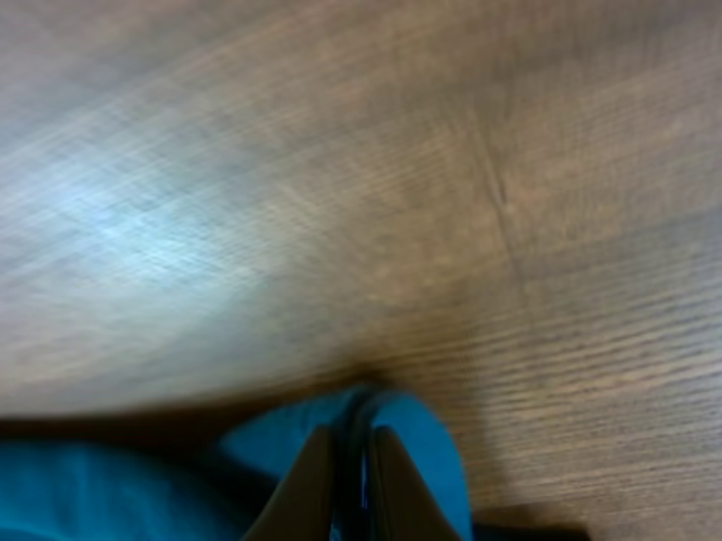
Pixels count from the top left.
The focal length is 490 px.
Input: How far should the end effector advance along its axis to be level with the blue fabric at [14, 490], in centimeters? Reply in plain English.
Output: Along the tool axis, the blue fabric at [14, 490] sits beyond the tool tip by 7.6 cm.
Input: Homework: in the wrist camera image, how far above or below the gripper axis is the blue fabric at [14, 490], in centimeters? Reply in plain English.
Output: Measured in the wrist cam image, the blue fabric at [14, 490]'s vertical distance from the end effector's aim line is 10.1 cm down.
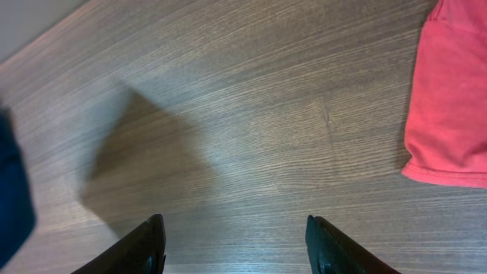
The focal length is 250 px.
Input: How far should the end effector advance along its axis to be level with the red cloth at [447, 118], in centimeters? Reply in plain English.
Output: Along the tool axis, the red cloth sits beyond the tool tip by 15.6 cm.
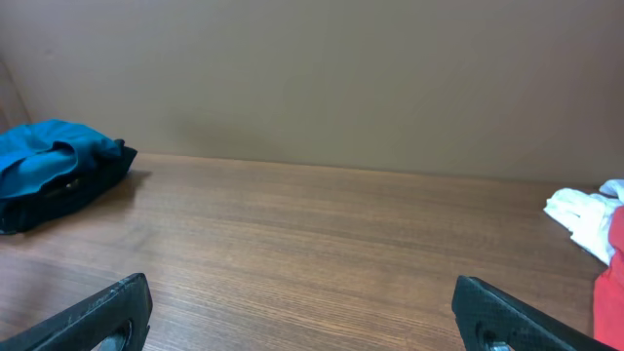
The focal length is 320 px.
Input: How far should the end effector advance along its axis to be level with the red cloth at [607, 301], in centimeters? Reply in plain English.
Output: Along the tool axis, the red cloth sits beyond the tool tip by 16.3 cm.
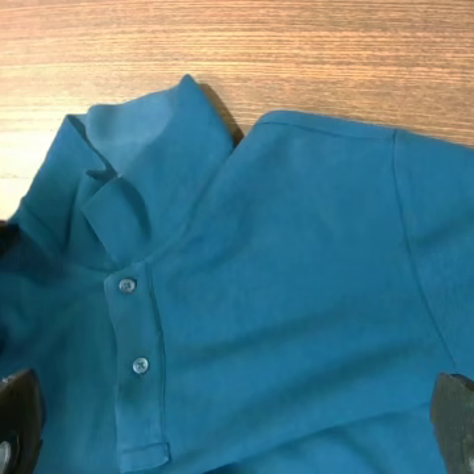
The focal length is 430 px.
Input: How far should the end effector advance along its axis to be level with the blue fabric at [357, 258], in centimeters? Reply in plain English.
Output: Along the tool axis, the blue fabric sits beyond the tool tip by 18.4 cm.
